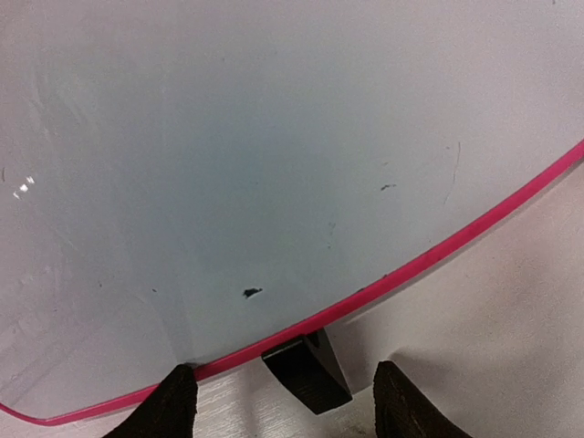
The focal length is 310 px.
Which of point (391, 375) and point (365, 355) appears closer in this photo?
point (391, 375)

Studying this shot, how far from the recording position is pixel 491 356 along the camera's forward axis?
86mm

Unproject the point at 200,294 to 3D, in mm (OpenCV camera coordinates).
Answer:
(-25, 22, 89)

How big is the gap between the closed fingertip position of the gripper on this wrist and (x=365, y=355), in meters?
0.027

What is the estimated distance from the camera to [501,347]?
8.6 centimetres

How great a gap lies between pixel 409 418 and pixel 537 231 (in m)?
0.091

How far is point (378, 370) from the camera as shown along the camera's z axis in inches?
3.44

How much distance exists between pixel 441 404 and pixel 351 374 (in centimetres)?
3.4

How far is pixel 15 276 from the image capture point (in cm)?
8.5

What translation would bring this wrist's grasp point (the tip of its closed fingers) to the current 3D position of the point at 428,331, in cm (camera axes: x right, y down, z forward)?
(4.8, -1.2, 0.4)

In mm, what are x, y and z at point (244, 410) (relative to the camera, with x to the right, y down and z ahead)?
(-16, 73, 105)

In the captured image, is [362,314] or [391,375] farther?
[362,314]

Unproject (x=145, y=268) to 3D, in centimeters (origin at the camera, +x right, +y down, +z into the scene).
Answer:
(-4.2, 1.4, 8.7)

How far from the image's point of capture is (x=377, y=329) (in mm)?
105

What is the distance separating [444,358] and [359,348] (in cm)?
3.1

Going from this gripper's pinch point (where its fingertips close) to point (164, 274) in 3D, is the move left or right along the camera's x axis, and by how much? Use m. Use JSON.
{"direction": "left", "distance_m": 0.038}

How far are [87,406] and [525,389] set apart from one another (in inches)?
6.84

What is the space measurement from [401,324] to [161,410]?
8.3 centimetres

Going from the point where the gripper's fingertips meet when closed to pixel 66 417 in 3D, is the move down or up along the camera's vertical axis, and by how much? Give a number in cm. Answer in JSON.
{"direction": "down", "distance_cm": 4.6}

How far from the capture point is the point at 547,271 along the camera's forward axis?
3.55 inches

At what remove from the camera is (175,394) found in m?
0.077

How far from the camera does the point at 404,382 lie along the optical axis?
0.074 meters

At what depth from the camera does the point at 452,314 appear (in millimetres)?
98

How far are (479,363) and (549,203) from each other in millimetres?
74
